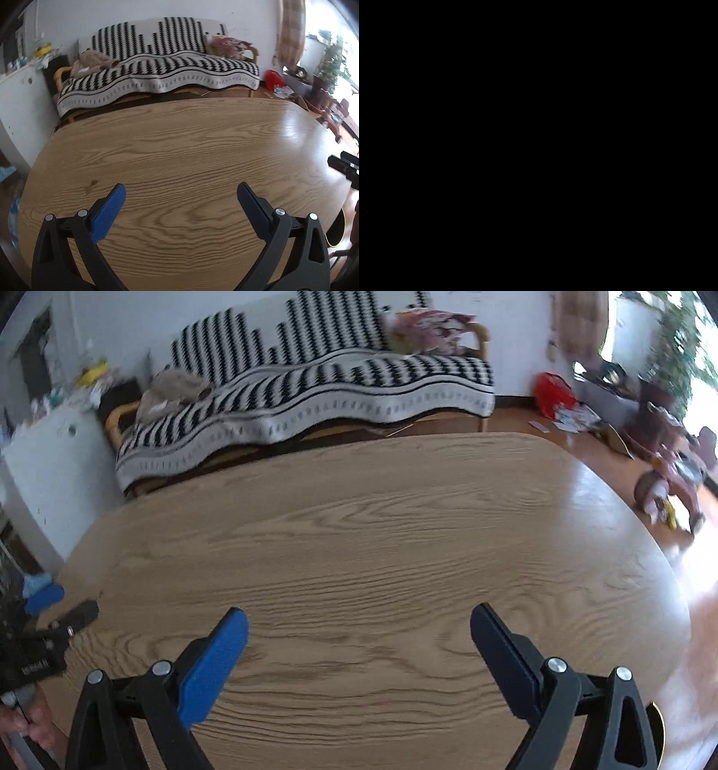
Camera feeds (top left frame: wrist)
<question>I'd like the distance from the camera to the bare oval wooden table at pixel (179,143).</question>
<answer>Roughly 12.3 inches.</answer>
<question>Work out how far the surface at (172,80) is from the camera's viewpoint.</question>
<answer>Roughly 32.8 inches from the viewpoint.</answer>
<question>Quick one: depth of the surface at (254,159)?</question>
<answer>Depth: 10.8 inches.</answer>
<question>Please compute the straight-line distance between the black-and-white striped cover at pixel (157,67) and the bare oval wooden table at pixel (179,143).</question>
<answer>Best guess: 28.0 inches.</answer>
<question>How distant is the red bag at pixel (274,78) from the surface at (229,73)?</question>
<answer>roughly 58.4 inches</answer>
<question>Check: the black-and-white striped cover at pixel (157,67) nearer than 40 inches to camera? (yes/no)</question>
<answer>yes</answer>
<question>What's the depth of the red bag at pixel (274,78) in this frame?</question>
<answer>64.9 inches.</answer>
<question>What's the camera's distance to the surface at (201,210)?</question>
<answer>Estimated at 8.0 inches.</answer>
